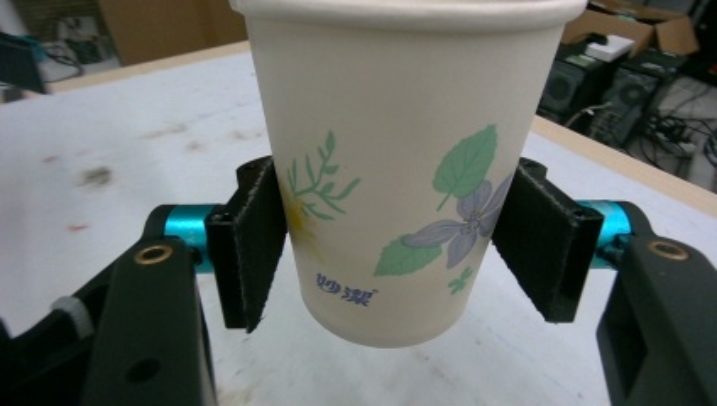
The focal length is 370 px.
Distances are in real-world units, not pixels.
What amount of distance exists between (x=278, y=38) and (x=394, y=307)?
0.065 m

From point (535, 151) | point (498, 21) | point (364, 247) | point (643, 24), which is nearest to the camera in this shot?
point (498, 21)

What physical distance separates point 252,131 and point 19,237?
0.179 m

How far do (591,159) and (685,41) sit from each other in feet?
8.193

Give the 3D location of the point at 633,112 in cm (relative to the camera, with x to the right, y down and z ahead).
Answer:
(103.6, -33.8, 137.3)

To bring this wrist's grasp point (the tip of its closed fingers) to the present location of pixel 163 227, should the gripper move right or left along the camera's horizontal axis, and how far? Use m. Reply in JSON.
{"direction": "left", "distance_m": 0.052}

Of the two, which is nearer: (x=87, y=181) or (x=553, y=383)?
(x=553, y=383)

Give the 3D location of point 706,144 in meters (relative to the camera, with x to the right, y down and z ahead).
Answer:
(1.419, -0.235, 1.491)

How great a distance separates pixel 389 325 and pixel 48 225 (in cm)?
25.7

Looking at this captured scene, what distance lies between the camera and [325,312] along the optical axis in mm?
99

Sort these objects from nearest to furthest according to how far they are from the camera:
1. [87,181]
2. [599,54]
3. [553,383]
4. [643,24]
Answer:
1. [553,383]
2. [87,181]
3. [599,54]
4. [643,24]

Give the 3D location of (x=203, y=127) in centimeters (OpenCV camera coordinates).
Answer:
(-14.1, -6.8, 33.5)

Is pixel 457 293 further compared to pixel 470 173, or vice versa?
pixel 457 293

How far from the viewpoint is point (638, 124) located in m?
1.425

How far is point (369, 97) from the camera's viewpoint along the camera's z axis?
2.42 inches

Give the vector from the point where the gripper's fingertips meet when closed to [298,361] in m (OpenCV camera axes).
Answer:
(-0.038, 0.071, 0.067)

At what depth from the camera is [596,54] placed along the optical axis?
4.336 feet

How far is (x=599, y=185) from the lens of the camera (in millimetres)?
290

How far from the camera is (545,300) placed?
8.3cm

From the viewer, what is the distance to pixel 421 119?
6.3 cm

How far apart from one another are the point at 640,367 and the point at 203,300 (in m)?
0.194

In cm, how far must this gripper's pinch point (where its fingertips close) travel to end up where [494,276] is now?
13.6

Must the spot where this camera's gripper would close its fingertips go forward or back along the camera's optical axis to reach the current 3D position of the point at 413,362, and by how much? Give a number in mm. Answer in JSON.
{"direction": "forward", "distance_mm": 67}

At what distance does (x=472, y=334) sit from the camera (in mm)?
192

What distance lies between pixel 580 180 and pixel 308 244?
0.922ft

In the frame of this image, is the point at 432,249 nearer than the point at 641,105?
Yes

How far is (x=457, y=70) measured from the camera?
0.191ft
